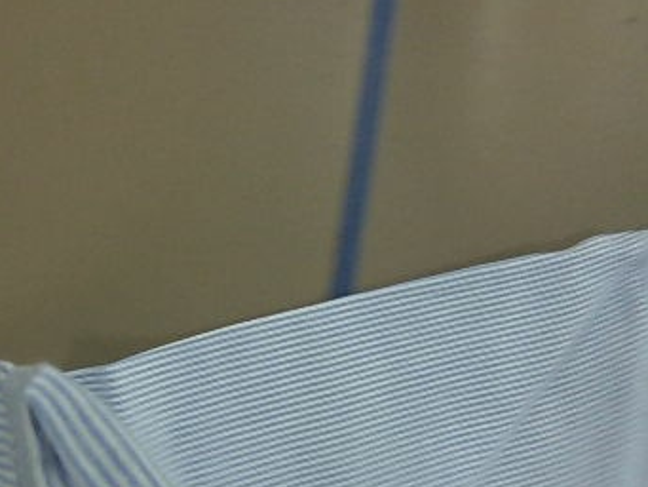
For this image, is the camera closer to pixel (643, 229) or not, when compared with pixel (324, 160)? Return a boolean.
false
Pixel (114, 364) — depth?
Looks like 292 mm.
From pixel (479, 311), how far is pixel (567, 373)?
Roughly 47 mm in a straight line.
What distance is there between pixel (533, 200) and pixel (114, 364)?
About 190 mm, straight-line.
